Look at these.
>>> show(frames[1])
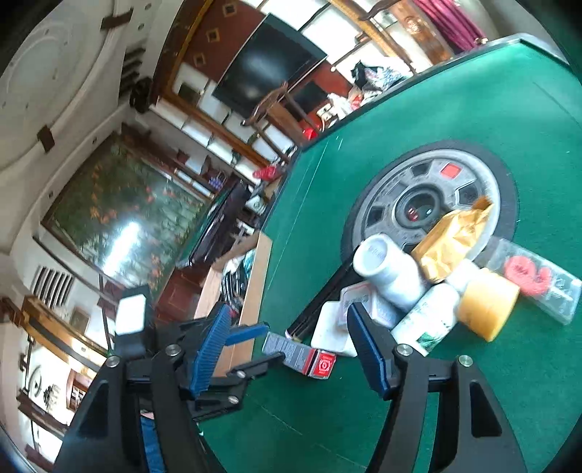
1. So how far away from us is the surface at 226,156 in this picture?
295 cm.
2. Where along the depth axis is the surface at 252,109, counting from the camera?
216 cm.
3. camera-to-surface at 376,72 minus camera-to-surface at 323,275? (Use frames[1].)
88 cm.
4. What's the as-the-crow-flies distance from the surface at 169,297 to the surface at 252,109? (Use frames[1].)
258 cm.
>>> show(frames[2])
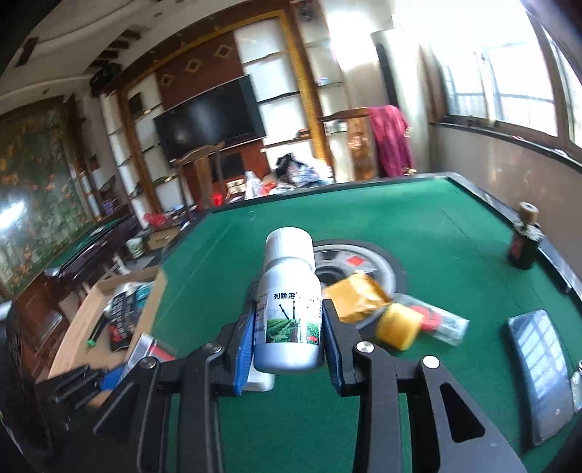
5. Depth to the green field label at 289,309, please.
10 cm.
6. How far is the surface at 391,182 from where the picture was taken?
60 cm.
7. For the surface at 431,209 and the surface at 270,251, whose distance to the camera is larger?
The surface at 431,209.
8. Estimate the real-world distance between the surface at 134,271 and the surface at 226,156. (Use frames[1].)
207 cm.
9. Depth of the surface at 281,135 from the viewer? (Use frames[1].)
256 cm.
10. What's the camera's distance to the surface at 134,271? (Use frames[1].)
254 cm.
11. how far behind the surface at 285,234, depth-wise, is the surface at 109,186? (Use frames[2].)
238 cm.
